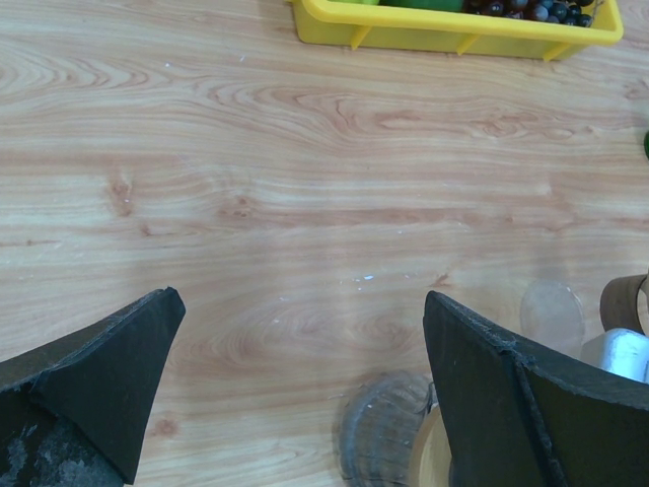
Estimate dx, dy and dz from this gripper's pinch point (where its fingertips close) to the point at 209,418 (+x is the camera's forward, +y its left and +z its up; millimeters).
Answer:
(162, 74, -108)

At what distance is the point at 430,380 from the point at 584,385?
1.063 feet

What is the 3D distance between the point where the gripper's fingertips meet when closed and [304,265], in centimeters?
21.4

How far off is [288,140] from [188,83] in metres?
0.094

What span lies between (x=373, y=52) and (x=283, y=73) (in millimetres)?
102

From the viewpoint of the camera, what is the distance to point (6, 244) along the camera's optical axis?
0.283m

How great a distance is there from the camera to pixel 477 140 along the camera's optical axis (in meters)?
0.462

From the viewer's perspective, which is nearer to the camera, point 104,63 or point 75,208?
point 75,208

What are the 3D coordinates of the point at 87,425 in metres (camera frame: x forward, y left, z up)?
(0.085, 0.048, -0.037)

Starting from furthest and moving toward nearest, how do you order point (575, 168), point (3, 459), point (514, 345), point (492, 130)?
point (575, 168)
point (492, 130)
point (514, 345)
point (3, 459)

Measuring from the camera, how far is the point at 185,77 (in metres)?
0.354

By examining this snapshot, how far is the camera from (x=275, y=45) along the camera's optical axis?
15.46 inches

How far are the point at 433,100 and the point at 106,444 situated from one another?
1.422 ft

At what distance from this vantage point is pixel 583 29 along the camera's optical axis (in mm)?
462

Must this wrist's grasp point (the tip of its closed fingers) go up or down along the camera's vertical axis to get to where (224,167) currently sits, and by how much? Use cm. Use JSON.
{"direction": "up", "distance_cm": 8.0}

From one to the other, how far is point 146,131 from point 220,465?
10.06 inches

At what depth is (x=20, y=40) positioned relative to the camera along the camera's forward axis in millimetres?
311

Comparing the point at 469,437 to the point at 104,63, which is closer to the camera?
the point at 469,437

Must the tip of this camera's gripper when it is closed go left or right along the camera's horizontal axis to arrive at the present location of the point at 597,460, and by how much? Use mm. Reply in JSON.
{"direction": "right", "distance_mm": 50}

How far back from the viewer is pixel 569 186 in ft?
1.647

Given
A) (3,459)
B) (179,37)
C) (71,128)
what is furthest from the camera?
(179,37)

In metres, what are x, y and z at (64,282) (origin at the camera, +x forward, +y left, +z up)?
(0.292, 0.180, -0.027)

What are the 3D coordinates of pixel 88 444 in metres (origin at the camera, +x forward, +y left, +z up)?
(0.087, 0.049, -0.041)

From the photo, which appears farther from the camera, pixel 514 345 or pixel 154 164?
pixel 154 164

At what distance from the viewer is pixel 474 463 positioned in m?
0.108

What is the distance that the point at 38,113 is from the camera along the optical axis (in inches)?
12.05

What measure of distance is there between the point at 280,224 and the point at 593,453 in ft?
1.012
